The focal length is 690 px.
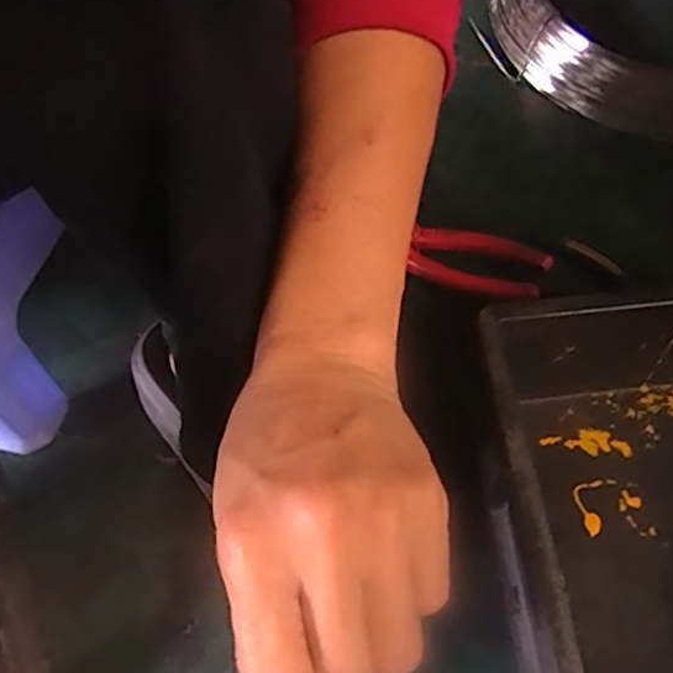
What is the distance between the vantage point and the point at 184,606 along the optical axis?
46.6 centimetres

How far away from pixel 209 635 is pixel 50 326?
27.4 centimetres

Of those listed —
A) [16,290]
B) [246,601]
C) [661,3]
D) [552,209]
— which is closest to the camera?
[246,601]

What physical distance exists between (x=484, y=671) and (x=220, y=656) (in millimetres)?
169

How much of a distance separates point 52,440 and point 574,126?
1.798 ft

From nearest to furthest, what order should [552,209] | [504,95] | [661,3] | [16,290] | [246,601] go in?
[246,601] → [16,290] → [552,209] → [504,95] → [661,3]

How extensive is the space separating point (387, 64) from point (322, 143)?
1.58 inches

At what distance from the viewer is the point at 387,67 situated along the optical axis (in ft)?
0.844

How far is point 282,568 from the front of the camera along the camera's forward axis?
0.179 metres

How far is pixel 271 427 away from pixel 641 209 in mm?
516

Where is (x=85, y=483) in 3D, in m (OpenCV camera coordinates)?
(-0.182, 0.107, 0.513)

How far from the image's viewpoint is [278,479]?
0.188m

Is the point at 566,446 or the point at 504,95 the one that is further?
the point at 504,95

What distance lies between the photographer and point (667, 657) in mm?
416

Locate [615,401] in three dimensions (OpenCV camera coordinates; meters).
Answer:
(0.207, 0.049, 0.503)

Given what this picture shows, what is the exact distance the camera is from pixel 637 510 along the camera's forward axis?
1.524ft

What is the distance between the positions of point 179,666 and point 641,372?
1.200ft

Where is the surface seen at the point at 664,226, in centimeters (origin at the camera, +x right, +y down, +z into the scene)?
(28.8, -9.6, 59.2)

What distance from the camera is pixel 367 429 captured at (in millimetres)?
207

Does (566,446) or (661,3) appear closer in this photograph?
(566,446)

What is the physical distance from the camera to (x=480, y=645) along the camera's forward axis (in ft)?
1.431

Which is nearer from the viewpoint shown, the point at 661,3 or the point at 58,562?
the point at 58,562

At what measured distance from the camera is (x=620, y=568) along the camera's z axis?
1.465 feet
